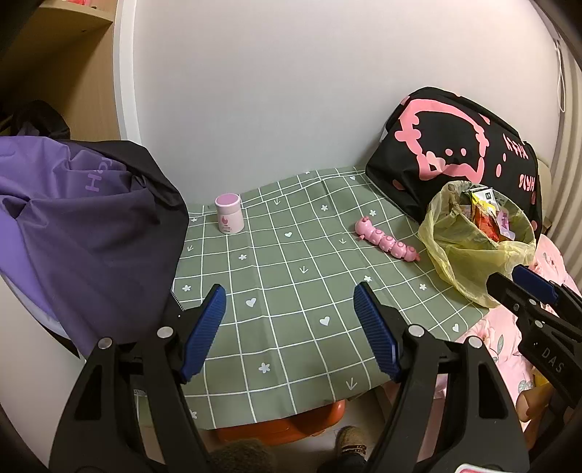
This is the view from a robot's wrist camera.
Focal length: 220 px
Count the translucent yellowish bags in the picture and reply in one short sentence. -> There is one translucent yellowish bag.
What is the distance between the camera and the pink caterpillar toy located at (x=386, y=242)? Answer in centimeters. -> About 39.4 cm.
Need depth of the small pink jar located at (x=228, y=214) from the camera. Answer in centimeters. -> About 41.2 cm.
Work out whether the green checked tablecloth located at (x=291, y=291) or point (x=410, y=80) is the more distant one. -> Point (x=410, y=80).
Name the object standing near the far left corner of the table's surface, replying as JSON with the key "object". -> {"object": "pink cup-shaped container"}
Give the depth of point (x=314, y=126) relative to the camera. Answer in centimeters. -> About 45.0 cm.
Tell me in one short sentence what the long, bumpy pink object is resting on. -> The long, bumpy pink object is resting on the green checked tablecloth.
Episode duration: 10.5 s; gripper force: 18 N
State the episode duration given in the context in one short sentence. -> The episode duration is 10.5 s.
